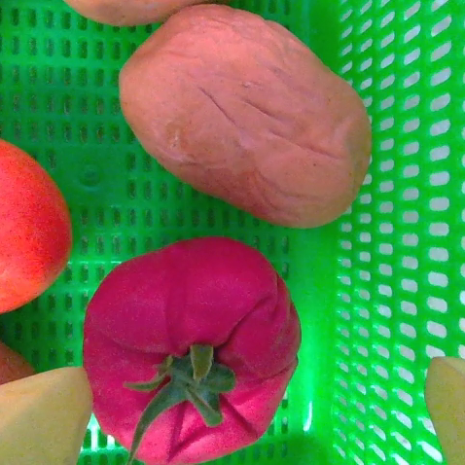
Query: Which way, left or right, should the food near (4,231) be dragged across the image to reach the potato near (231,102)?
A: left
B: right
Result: B
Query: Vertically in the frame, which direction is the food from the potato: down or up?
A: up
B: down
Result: B
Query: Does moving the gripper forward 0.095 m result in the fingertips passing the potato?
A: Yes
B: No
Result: A
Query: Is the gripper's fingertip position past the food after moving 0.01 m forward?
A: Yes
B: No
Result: B
